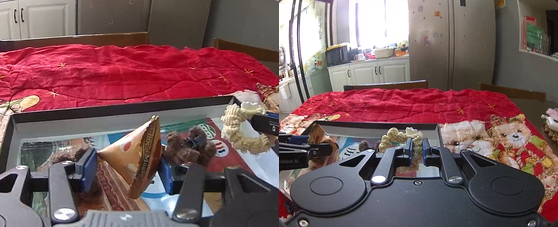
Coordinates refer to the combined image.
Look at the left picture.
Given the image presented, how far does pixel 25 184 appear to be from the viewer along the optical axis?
0.257 ft

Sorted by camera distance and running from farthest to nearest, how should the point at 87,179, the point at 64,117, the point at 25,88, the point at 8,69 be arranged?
the point at 8,69
the point at 25,88
the point at 64,117
the point at 87,179

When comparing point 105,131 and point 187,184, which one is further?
point 105,131

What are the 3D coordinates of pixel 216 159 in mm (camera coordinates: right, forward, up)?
(96, 244, -57)

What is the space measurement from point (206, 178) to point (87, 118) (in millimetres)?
180

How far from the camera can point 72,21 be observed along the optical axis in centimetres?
144.1

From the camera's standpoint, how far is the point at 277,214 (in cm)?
5.4

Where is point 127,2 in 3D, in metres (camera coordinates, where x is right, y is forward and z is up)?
(-0.064, 1.159, 0.677)

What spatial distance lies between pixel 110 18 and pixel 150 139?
4.049ft

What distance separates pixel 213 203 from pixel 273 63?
2.319 ft

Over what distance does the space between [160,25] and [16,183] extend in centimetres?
139.1

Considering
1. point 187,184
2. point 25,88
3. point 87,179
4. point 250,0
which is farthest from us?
point 250,0

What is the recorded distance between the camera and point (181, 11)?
128.6 cm

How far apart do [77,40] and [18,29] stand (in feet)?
3.771

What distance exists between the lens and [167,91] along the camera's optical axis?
0.369m

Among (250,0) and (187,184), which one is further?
(250,0)

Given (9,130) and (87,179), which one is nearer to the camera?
(87,179)

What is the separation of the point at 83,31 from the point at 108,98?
3.369ft

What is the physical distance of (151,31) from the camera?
1.318 metres

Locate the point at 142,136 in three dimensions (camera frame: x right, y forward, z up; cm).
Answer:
(0.2, 12.8, -1.4)

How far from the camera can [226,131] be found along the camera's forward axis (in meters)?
0.208

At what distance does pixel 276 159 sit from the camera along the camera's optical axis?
0.231m

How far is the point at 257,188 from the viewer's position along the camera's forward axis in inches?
3.12
